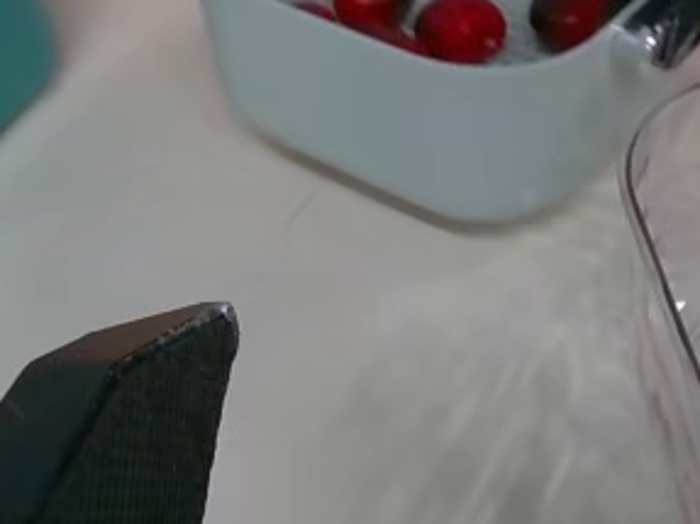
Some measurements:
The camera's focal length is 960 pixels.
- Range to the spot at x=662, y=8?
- Estimated at 27.4 centimetres.
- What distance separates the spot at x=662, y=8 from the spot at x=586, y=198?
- Looks like 7.1 centimetres.
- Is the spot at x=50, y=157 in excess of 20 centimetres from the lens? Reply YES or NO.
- YES.
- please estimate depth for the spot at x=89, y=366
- That's 7.8 centimetres.
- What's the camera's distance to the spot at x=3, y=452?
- The spot at x=3, y=452 sits about 6.9 centimetres away.
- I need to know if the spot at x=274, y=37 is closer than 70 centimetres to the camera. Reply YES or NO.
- YES.
